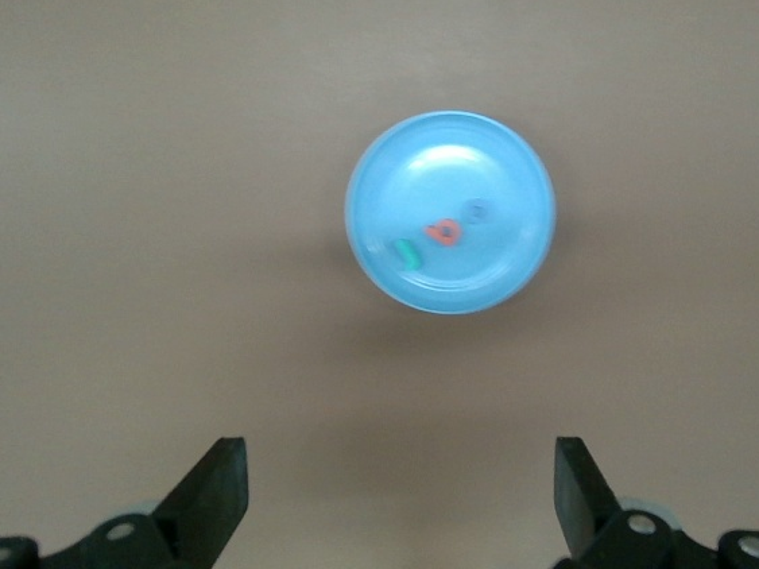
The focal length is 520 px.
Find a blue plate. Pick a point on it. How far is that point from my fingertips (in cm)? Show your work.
Where the fingertips would meet: at (402, 448), depth: about 16.4 cm
Blue plate: at (450, 204), depth: about 52.2 cm
Forward = object depth - fingertip depth = 52.2 - 16.4 = 35.8 cm
Right of the fingertips: about 2.6 cm
Down from the fingertips: about -10.9 cm
Total distance = sqrt(forward^2 + right^2 + down^2) = sqrt(35.8^2 + 2.6^2 + (-10.9)^2) = 37.5 cm
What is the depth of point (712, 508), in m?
0.598
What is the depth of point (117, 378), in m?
0.556
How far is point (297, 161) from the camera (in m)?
0.514
